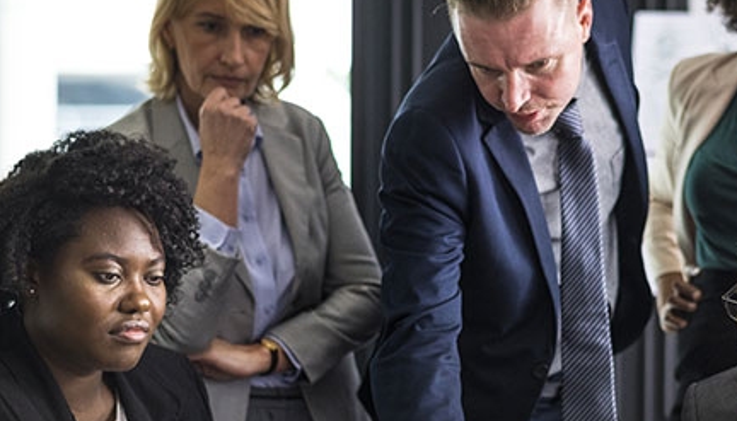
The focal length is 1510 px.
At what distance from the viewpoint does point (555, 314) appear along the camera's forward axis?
102 inches

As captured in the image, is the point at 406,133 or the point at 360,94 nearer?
the point at 406,133

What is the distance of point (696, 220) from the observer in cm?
286

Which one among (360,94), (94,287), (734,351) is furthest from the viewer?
(360,94)

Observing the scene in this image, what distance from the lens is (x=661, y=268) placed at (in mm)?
3044

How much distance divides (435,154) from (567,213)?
0.28 metres

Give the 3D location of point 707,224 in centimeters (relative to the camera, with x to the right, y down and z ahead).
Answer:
(64, 3, 282)

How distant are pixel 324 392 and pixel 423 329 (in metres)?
0.47

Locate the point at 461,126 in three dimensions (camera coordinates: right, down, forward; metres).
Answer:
(0.16, -0.14, 2.54)

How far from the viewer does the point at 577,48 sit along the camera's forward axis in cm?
249

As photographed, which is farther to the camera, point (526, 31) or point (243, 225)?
point (243, 225)

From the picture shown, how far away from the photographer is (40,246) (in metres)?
2.28

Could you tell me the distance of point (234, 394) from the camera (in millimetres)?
2810

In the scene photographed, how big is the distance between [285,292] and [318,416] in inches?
9.6

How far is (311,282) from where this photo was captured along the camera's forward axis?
2.92 m

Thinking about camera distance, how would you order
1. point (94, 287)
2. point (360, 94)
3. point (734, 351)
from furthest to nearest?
point (360, 94) > point (734, 351) > point (94, 287)

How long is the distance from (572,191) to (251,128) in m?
0.62

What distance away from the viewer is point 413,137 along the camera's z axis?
2547 millimetres

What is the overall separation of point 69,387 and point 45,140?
184 cm

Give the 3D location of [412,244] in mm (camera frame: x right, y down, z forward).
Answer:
(73, 57, 2521)

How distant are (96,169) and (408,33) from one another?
170 centimetres

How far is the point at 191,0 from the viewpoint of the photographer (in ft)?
9.60
